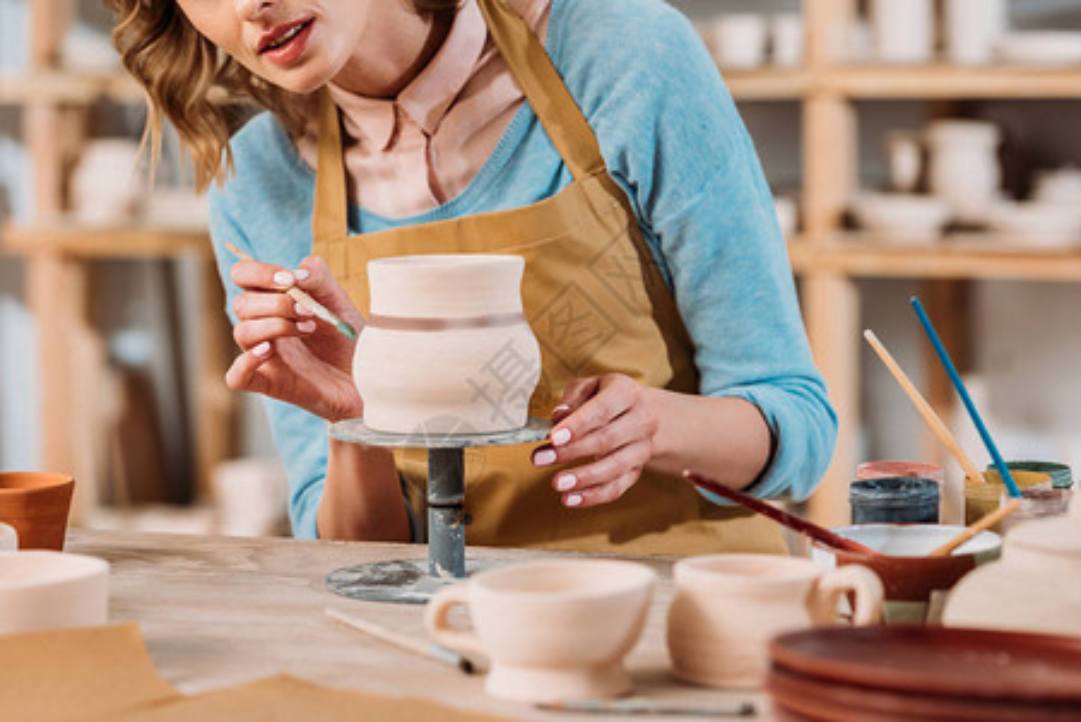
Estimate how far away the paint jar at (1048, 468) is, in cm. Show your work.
Edges: (986, 466), (1073, 484)
Actual size ≈ 5.5 cm
Size in the image = √((1073 - 986)² + (484 - 466)²) = 89 px
Focal length ≈ 2390 px
Depth = focal length · actual size / size in the image = 2390 · 5.5 / 89 = 147.7 cm
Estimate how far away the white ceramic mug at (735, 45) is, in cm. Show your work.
Edges: (709, 41), (767, 41)
Actual size ≈ 7.3 cm
Size in the image = 767 - 709 = 58 px
Depth = focal length · actual size / size in the image = 2390 · 7.3 / 58 = 300.8 cm
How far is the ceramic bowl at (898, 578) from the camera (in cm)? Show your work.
Edges: (811, 549), (1000, 553)
Actual size ≈ 10.3 cm
Size in the image = √((1000 - 811)² + (553 - 549)²) = 189 px
Depth = focal length · actual size / size in the image = 2390 · 10.3 / 189 = 130.2 cm
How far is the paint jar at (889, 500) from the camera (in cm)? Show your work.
Edges: (849, 500), (939, 500)
Actual size ≈ 5.4 cm
Size in the image = 939 - 849 = 90 px
Depth = focal length · actual size / size in the image = 2390 · 5.4 / 90 = 143.4 cm
